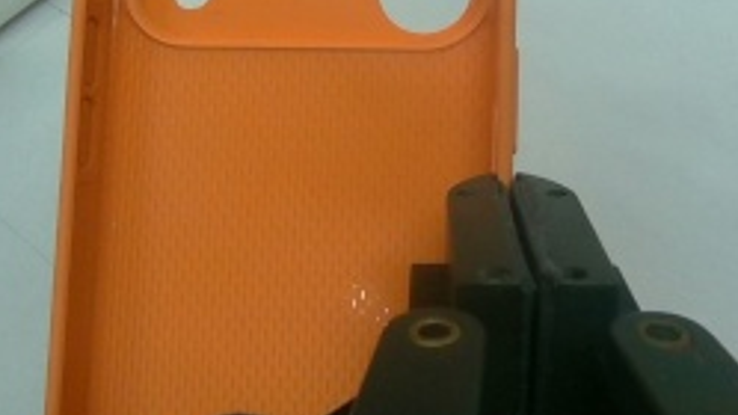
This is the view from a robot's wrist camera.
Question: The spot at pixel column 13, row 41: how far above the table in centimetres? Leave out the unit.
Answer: 0.0

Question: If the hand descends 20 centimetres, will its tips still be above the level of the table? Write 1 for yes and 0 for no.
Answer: 0.

